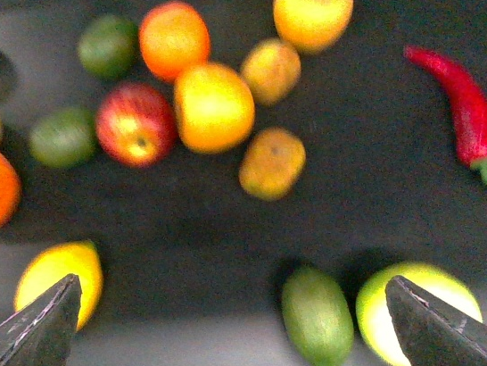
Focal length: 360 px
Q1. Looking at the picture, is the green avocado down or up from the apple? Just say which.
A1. down

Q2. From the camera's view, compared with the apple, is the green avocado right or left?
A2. right

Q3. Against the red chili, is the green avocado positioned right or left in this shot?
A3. left

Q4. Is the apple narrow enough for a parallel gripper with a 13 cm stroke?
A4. yep

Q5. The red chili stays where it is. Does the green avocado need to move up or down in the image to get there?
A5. up

